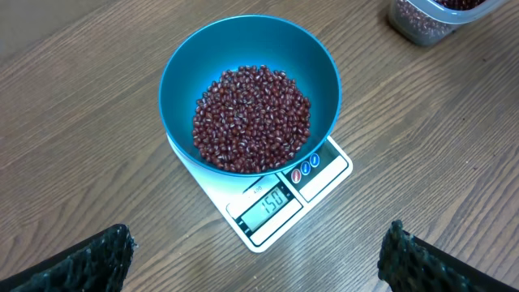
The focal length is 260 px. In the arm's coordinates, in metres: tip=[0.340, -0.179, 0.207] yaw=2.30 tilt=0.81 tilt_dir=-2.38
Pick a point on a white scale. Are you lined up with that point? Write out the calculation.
White scale: pixel (263, 203)
Where the gripper would land if lowered straight down: (264, 242)
Offset right in the image ≈ -0.001 m
Offset up in the image ≈ 0.041 m
Image right, in the arm's axes = (cos(yaw), sin(yaw)) = (cos(2.30), sin(2.30)) = (-0.666, 0.746)
Image up, in the arm's axes = (-sin(yaw), cos(yaw)) = (-0.746, -0.666)
Move = offset right × image right + offset up × image up = -0.001 × (-0.666, 0.746) + 0.041 × (-0.746, -0.666) = (-0.030, -0.028) m
Target = tip + move = (0.340, -0.179) + (-0.030, -0.028) = (0.310, -0.207) m
Length of the move = √((-0.030)² + (-0.028)²) = 0.041 m
Lined up (within 0.02 m)? 0.041 ≥ 0.02, so no
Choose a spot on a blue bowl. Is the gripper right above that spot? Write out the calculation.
Blue bowl: pixel (246, 40)
Where the gripper would land if lowered straight down: (264, 242)
Offset right in the image ≈ -0.019 m
Offset up in the image ≈ 0.206 m
Image right, in the arm's axes = (cos(yaw), sin(yaw)) = (cos(2.30), sin(2.30)) = (-0.666, 0.746)
Image up, in the arm's axes = (-sin(yaw), cos(yaw)) = (-0.746, -0.666)
Move = offset right × image right + offset up × image up = -0.019 × (-0.666, 0.746) + 0.206 × (-0.746, -0.666) = (-0.141, -0.151) m
Target = tip + move = (0.340, -0.179) + (-0.141, -0.151) = (0.199, -0.330) m
Length of the move = √((-0.141)² + (-0.151)²) = 0.207 m
Lined up (within 0.02 m)? 0.207 ≥ 0.02, so no
